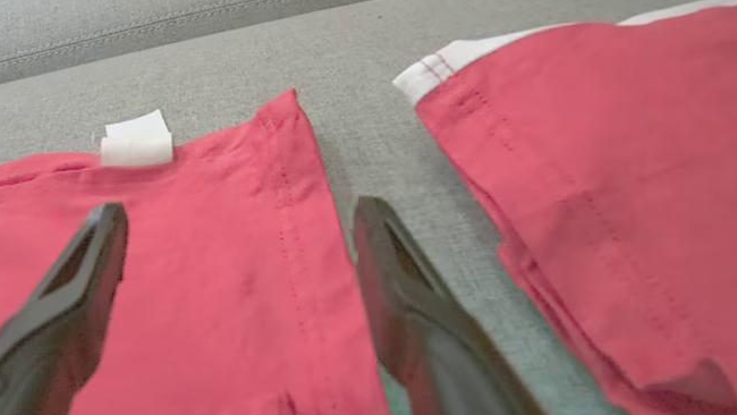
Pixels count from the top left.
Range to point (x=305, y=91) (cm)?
23.8 cm
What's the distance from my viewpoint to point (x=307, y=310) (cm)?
14.4 cm
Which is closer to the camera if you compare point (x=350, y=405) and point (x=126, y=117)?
point (x=350, y=405)
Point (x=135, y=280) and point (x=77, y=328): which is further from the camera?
point (x=135, y=280)
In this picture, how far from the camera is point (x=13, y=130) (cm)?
23.4 cm
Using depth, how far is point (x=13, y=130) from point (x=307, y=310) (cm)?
18.6 cm
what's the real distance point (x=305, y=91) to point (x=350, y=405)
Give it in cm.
14.8 cm
